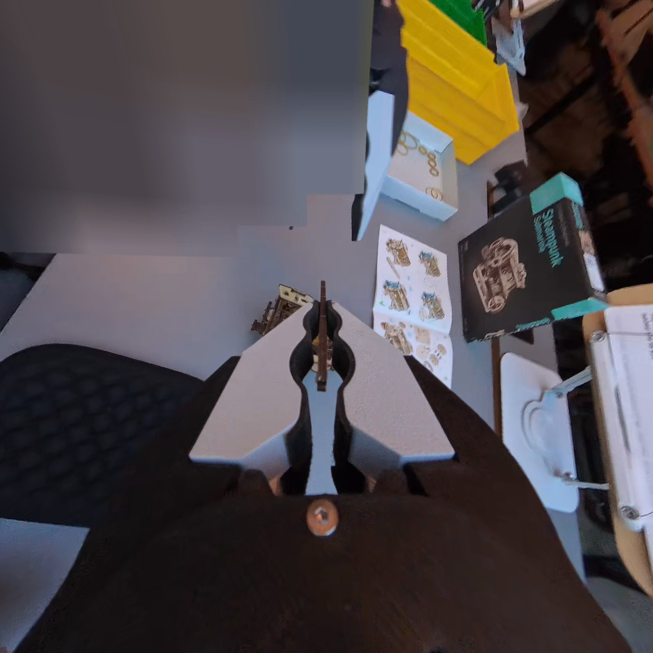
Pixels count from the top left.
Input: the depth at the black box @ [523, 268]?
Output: Approximately 14.9 in.
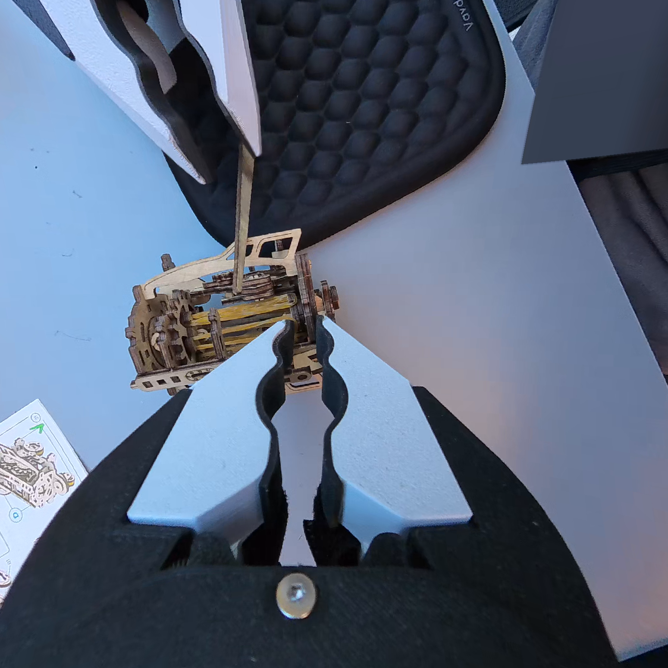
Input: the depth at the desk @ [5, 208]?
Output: Approximately 8.0 in.
